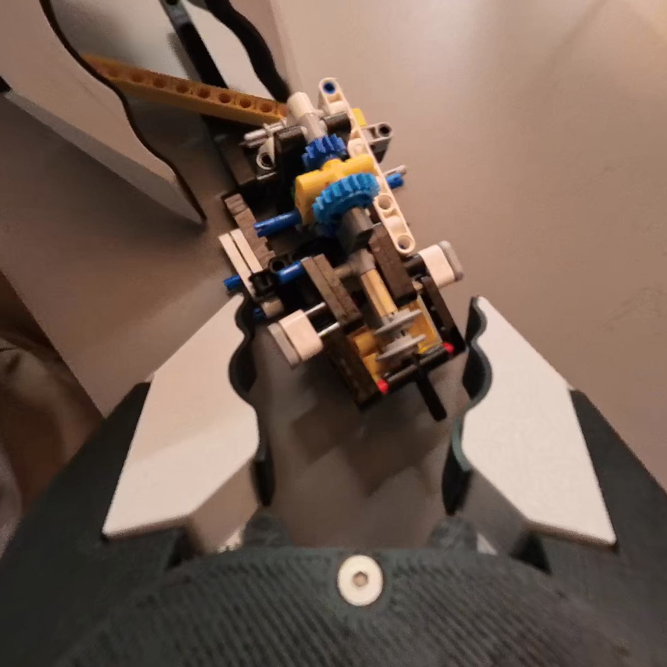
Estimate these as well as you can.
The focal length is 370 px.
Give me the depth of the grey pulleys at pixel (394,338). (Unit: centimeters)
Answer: Approx. 12.2 cm
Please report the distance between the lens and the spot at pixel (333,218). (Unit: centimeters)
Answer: Approx. 11.6 cm
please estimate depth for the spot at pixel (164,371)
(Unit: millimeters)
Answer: Approx. 95 mm
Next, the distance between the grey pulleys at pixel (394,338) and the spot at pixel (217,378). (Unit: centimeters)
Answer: Approx. 5.8 cm
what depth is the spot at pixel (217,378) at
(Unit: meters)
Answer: Approx. 0.092 m
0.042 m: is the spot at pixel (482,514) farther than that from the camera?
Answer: Yep
